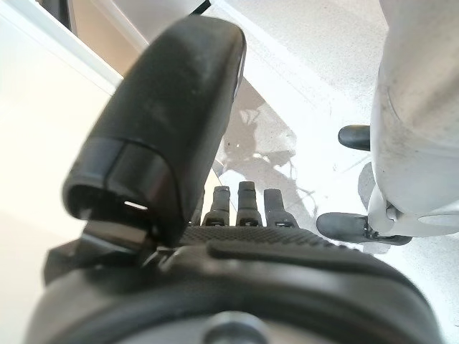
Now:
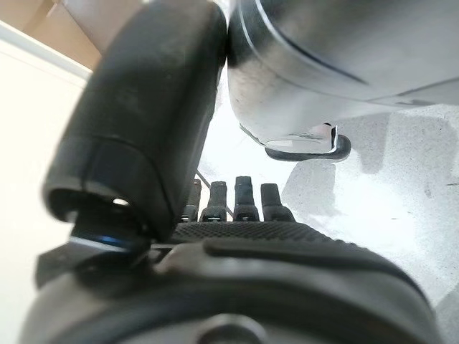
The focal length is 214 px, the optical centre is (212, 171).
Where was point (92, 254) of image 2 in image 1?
moved
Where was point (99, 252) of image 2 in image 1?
moved
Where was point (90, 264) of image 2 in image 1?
on the gripper
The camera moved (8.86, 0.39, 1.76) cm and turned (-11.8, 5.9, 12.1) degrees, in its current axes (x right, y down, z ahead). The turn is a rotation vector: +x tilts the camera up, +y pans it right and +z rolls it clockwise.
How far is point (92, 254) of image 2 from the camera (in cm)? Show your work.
In image 1: it moved, so can't triangulate
Estimated depth ≈ 5.4 cm
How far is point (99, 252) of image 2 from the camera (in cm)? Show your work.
In image 1: it moved, so can't triangulate
Estimated depth ≈ 5.4 cm
